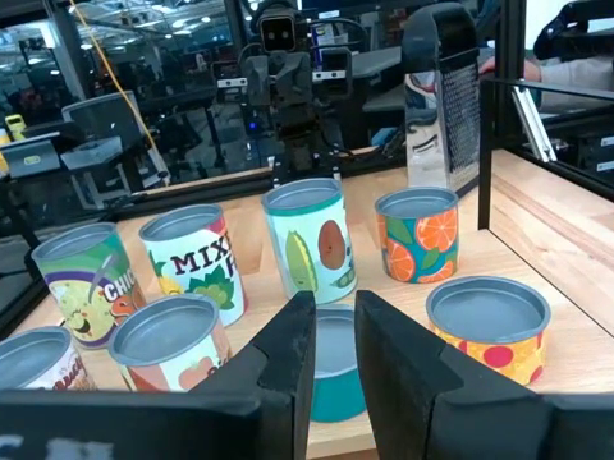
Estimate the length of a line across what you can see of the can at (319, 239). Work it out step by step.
Real size ≈ 5.8 cm
Edge pixels: (274, 251), (348, 233)
Apparent size = √((348 - 274)² + (251 - 233)²) = 76 px
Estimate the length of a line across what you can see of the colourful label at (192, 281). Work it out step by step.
Real size ≈ 5.6 cm
Edge pixels: (163, 290), (236, 268)
Apparent size = √((236 - 163)² + (290 - 268)²) = 76 px
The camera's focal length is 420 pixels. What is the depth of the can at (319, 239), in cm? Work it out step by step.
Depth = focal length · real size / apparent size = 420 · 5.8 / 76 = 32.1 cm
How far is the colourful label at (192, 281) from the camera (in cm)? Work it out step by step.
Depth = focal length · real size / apparent size = 420 · 5.6 / 76 = 30.9 cm
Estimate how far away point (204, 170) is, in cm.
348.8
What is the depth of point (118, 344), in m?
0.236
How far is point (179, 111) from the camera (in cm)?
334.2
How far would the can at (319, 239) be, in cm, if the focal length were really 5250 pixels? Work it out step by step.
Depth = focal length · real size / apparent size = 5250 · 5.8 / 76 = 400.7 cm
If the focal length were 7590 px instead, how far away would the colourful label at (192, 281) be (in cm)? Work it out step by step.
Depth = focal length · real size / apparent size = 7590 · 5.6 / 76 = 559.3 cm
